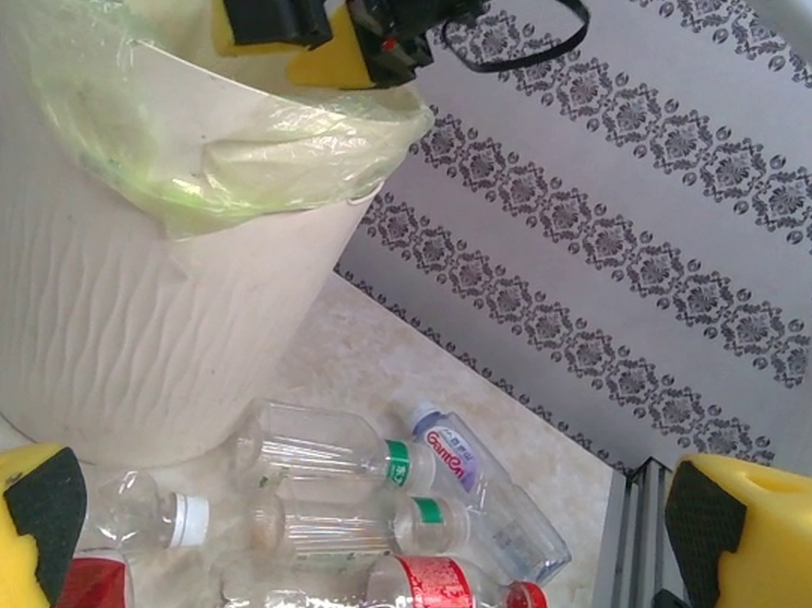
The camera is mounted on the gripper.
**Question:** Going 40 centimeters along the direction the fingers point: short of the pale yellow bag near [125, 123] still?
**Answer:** No

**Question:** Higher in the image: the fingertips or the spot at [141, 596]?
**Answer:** The fingertips

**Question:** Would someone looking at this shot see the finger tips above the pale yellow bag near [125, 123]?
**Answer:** No

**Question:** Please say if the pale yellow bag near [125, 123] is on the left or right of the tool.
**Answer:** Left

